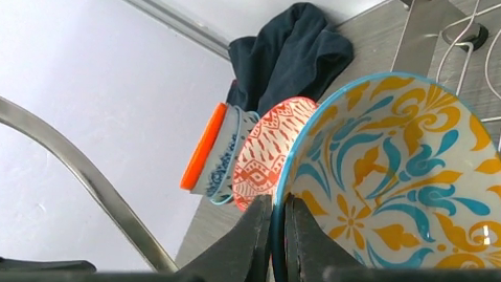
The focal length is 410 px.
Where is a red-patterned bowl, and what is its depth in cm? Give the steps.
Pixel: (263, 155)
Opposite edges: (238, 207), (294, 98)
Apparent span = √((294 - 238)² + (207 - 98)²) = 123 px
Actual span ≈ 11.4 cm
Depth = focal length · actual span / apparent span = 410 · 11.4 / 123 = 38.0 cm
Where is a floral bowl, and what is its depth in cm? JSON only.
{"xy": [392, 166], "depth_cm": 19.0}
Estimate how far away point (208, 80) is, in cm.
86.9
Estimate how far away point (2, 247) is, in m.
0.72
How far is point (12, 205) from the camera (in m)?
0.73
